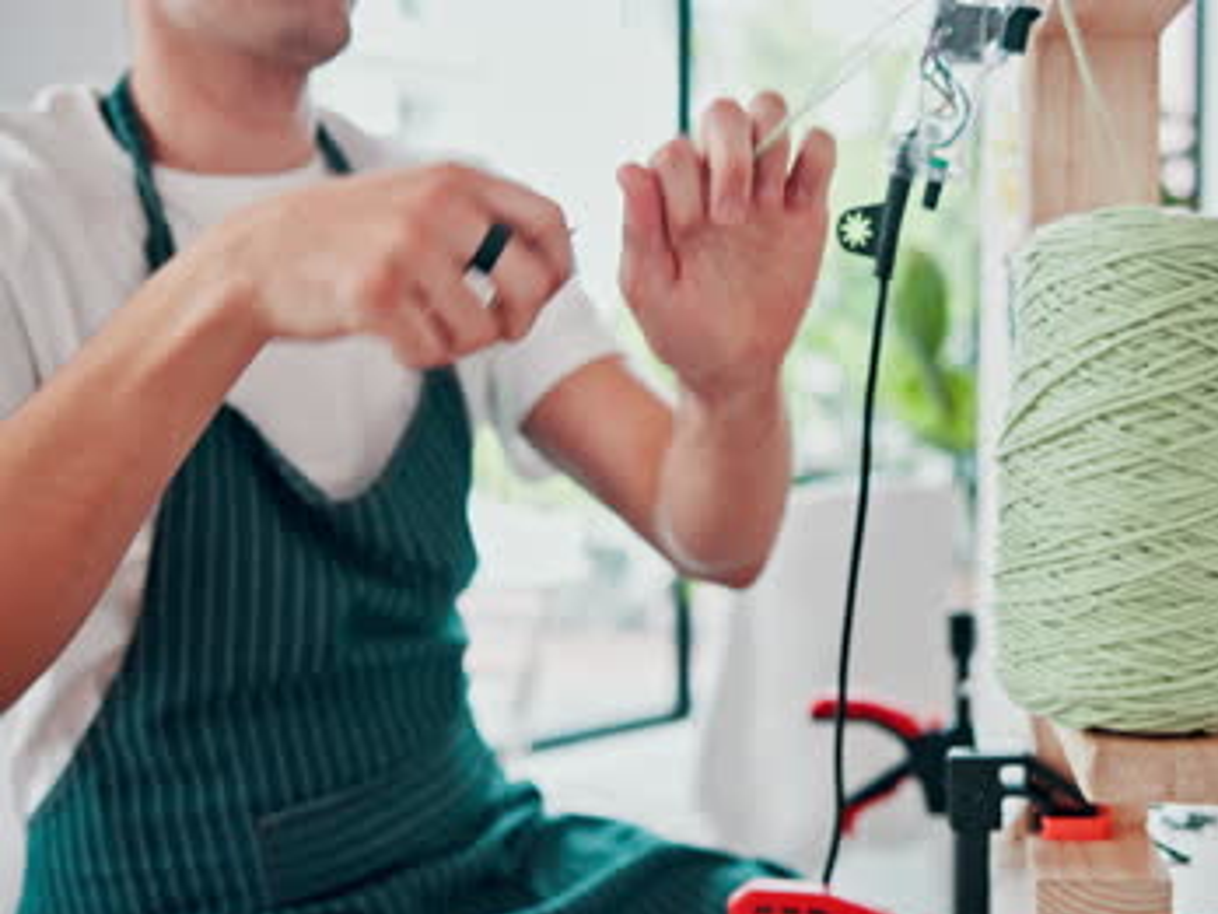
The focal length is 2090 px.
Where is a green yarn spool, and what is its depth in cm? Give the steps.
Pixel: (1142, 474)
Edges: (1142, 726), (1149, 208)
Size in the image = √((1149 - 1142)² + (726 - 208)²) = 518 px
True size ≈ 23.6 cm
Depth = focal length × true size / size in the image = 2090 × 23.6 / 518 = 95.2 cm
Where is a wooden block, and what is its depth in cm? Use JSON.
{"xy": [1156, 765], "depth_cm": 94.1}
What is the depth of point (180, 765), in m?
1.25
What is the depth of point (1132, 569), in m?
0.95
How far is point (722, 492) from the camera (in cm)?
143.8
